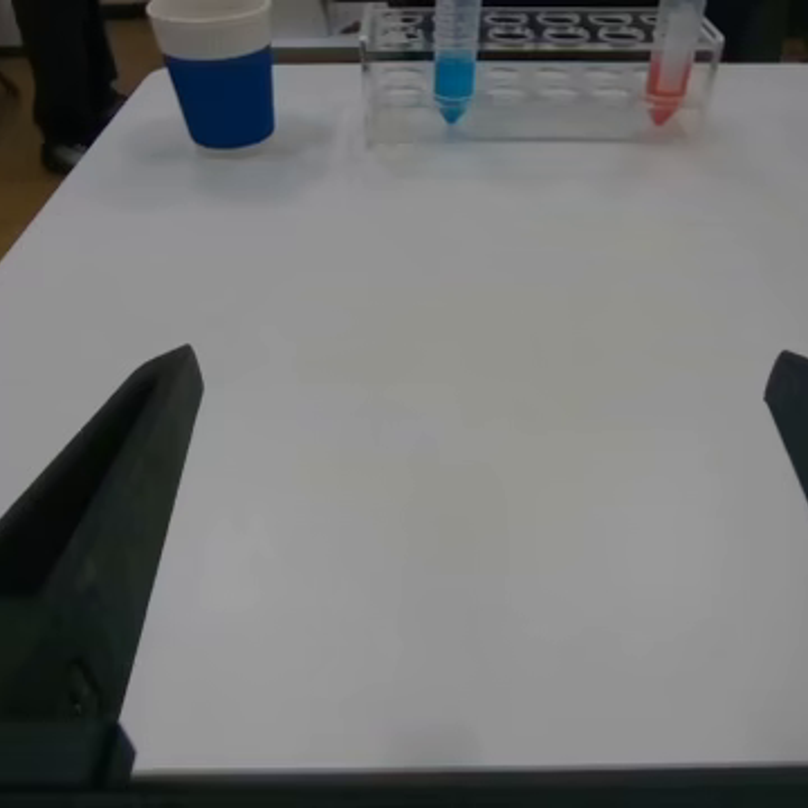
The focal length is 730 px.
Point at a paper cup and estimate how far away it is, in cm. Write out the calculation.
Position in the image: (212, 32)
Opposite edges: (171, 74), (269, 72)
Apparent size = √((269 - 171)² + (74 - 72)²) = 98 px
Actual size ≈ 6.2 cm
Depth = focal length × actual size / apparent size = 730 × 6.2 / 98 = 46.2 cm
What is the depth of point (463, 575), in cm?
25.8
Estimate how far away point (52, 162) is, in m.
2.059
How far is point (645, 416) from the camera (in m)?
0.316
